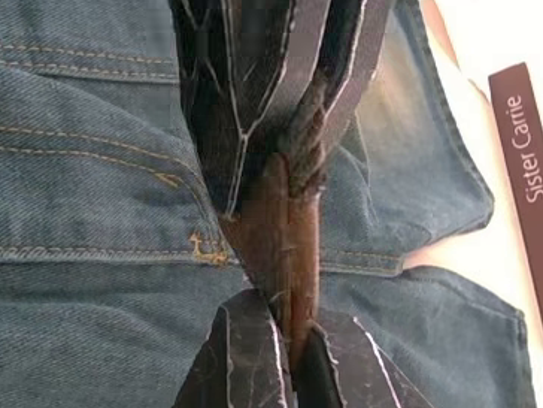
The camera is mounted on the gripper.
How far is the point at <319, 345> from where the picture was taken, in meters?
0.078 m
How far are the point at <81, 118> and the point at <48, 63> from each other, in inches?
0.9 in
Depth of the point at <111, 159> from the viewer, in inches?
8.0 in
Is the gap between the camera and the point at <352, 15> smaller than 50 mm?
No
